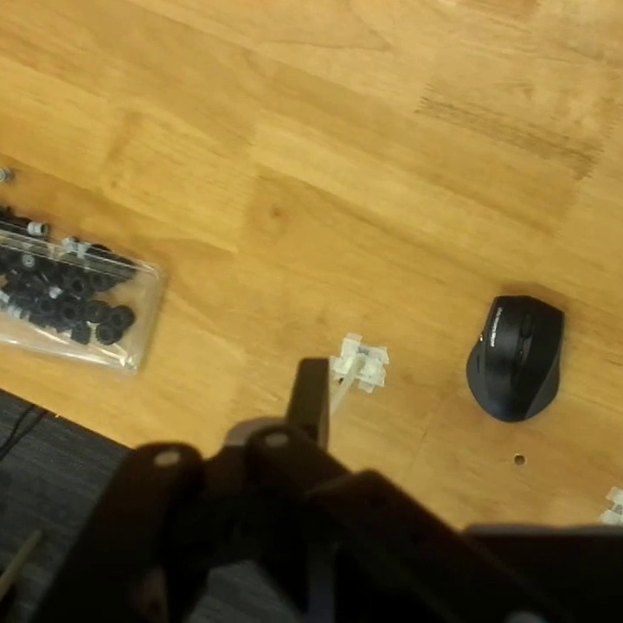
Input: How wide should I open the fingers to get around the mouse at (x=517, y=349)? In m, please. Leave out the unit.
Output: 0.066
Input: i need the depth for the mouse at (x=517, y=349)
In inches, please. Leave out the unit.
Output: 18.5
